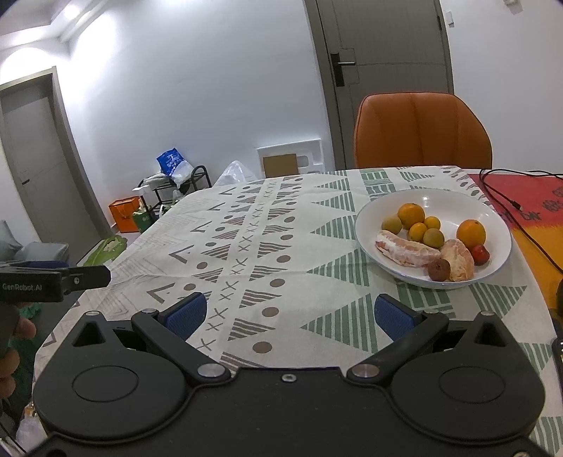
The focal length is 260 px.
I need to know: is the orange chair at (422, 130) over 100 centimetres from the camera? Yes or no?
No
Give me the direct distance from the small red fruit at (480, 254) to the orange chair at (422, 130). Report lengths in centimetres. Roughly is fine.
64 centimetres
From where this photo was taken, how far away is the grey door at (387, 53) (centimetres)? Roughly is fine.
128 centimetres
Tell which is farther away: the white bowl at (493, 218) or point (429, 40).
Point (429, 40)
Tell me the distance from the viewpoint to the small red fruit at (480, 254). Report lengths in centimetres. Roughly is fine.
24 centimetres
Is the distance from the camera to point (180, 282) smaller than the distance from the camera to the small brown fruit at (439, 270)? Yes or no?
No
